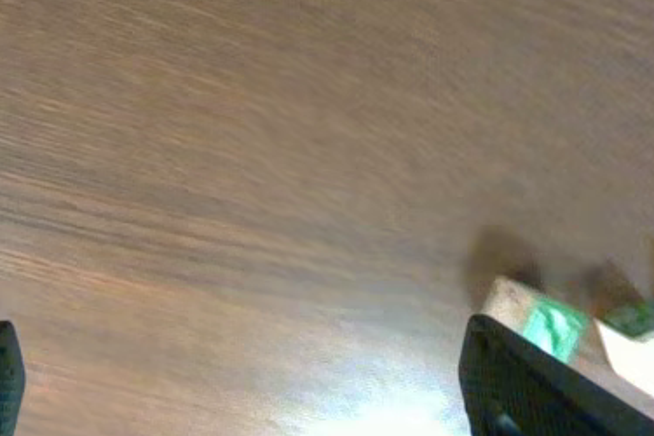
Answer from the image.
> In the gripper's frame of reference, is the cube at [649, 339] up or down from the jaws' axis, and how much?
down: 13.3 cm
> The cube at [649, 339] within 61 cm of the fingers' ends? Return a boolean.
true
